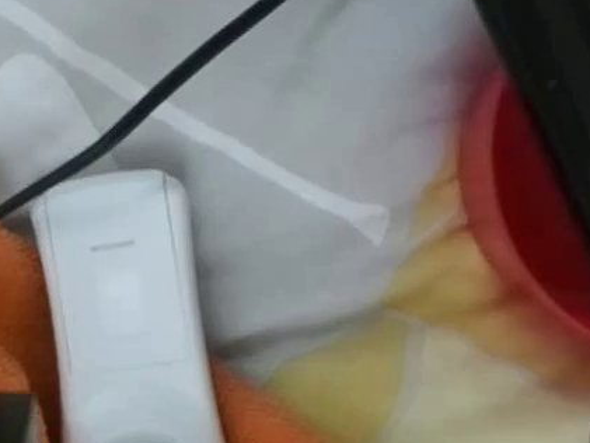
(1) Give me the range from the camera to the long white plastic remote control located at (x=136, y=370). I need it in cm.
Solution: 29.9 centimetres
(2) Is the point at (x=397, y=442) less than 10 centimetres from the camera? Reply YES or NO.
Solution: NO
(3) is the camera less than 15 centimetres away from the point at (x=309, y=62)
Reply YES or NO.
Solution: NO
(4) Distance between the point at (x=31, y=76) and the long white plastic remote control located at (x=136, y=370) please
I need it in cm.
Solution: 9.6 centimetres
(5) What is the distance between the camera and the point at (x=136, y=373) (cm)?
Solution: 29.9 centimetres
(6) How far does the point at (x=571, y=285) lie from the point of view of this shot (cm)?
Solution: 30.5 centimetres
